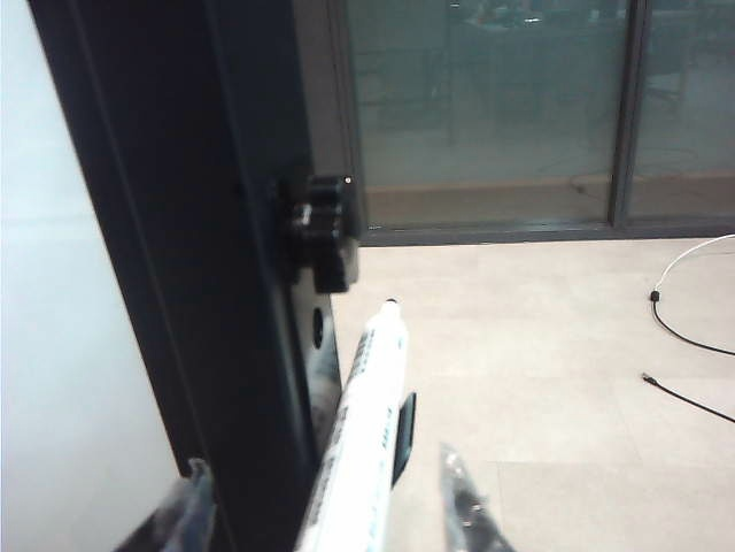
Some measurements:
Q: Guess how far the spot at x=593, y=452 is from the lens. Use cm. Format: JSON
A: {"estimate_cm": 117.5}
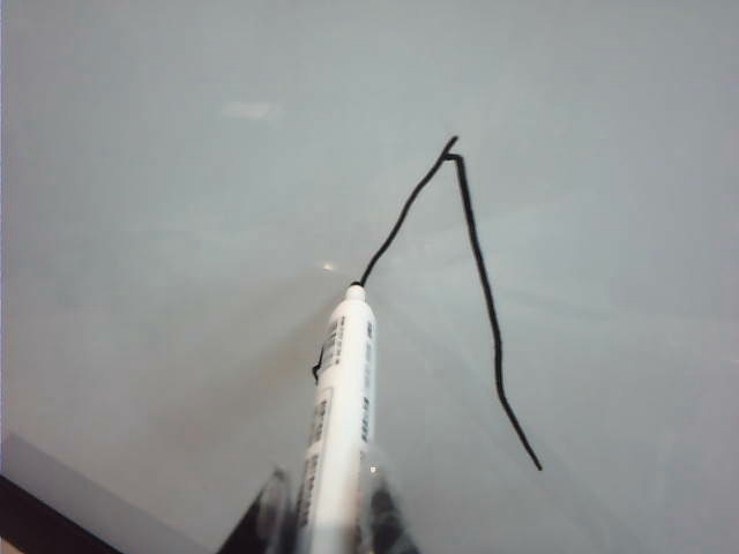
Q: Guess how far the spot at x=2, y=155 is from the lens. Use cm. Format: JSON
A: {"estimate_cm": 30.1}
